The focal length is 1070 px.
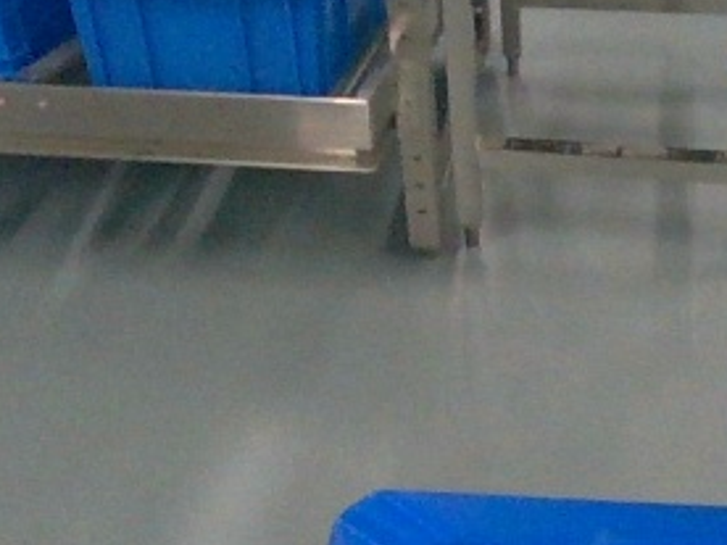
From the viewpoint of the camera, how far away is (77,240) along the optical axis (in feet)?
6.178

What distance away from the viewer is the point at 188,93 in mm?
1489

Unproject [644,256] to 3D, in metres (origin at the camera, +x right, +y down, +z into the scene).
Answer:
(0.456, -0.027, 1.698)

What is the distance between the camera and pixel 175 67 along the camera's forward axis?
1.490 metres

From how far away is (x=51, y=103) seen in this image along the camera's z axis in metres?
1.544

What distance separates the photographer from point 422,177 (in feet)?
5.411

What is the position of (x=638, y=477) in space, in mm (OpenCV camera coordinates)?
(356, 269, 1341)

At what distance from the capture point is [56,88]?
1.523 m

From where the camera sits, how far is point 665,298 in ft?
5.276

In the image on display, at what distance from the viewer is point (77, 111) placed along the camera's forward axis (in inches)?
60.77

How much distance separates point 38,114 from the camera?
5.120ft
